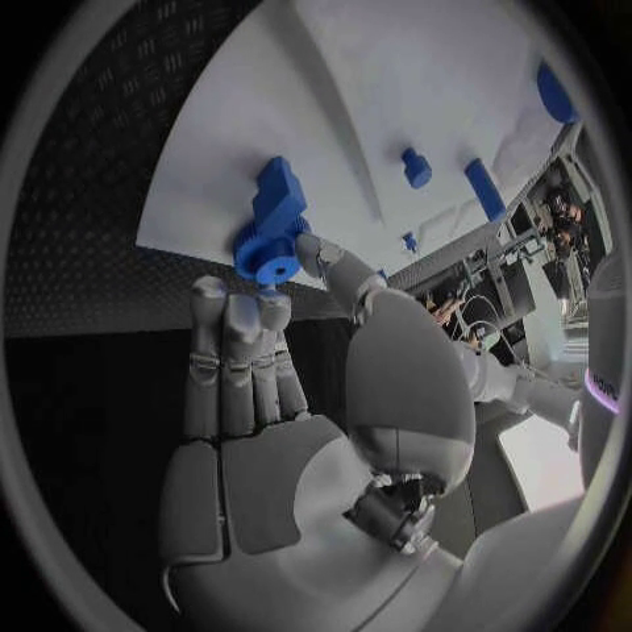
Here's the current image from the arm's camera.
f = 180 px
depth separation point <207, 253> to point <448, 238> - 5.7 inches
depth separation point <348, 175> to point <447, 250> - 10.0 inches
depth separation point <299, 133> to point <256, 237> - 1.6 inches
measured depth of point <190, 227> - 3.4 inches
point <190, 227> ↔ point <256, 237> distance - 1.6 inches
